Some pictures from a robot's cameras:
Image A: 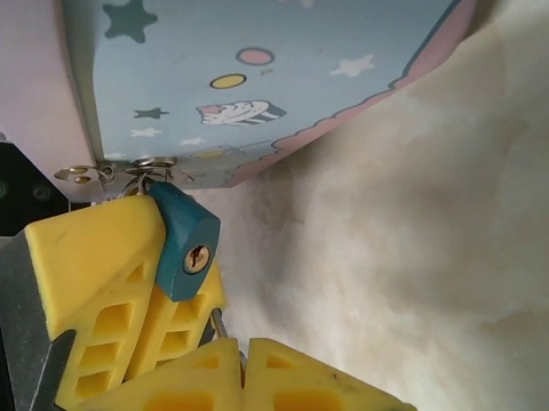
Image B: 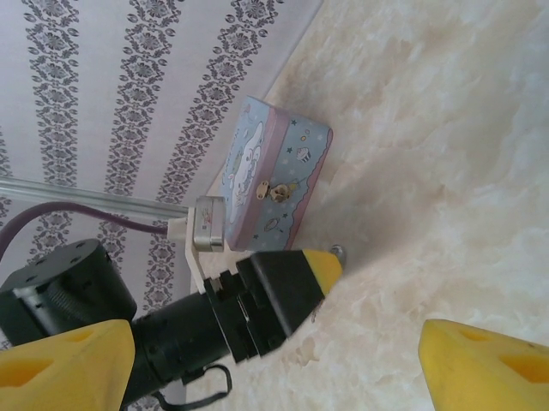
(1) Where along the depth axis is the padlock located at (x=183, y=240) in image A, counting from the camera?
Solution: 0.111 m
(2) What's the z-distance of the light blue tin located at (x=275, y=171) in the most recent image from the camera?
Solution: 0.375 m
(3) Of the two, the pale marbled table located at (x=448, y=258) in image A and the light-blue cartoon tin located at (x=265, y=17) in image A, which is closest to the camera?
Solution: the light-blue cartoon tin
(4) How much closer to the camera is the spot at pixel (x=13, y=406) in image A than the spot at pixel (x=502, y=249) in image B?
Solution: 0.065 m
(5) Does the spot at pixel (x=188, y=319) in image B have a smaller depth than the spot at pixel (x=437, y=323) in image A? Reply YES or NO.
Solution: NO
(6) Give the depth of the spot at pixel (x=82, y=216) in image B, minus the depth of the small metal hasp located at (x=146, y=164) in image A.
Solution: 0.761 m
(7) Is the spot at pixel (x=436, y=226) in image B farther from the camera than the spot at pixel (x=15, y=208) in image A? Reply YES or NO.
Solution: YES
